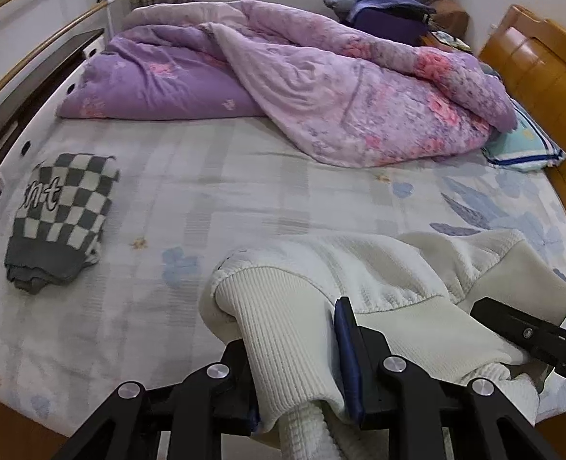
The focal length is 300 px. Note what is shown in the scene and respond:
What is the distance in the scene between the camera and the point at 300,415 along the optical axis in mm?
70

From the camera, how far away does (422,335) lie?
0.126 meters

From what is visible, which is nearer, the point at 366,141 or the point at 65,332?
the point at 65,332

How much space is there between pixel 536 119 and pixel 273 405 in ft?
4.852

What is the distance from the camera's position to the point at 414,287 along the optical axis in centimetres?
15.1

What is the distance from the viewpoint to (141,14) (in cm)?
99.8

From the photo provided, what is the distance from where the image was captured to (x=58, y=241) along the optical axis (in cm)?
50.3

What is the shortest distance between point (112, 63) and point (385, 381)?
1212 mm

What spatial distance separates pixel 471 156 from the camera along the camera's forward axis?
848 millimetres

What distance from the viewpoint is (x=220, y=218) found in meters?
0.646

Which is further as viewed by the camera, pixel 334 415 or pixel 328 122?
pixel 328 122

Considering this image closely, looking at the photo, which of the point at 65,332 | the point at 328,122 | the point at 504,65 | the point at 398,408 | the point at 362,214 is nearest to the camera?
the point at 398,408

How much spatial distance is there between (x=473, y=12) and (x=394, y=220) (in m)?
2.077

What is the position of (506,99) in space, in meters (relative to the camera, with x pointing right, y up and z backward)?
(0.714, 0.436, -0.686)

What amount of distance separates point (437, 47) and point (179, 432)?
213.0cm

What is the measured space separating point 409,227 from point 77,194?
0.793 meters

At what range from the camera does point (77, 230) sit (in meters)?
0.521

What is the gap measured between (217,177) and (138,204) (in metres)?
0.209

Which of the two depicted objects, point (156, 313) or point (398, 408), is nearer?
point (398, 408)

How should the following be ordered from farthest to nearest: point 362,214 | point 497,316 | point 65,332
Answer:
point 362,214 > point 65,332 > point 497,316

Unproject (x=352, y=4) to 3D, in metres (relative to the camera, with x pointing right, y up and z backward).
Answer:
(0.485, 1.740, -1.732)

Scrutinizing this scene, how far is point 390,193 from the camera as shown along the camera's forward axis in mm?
725

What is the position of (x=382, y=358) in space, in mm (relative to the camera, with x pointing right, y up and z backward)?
(28, -37, -76)
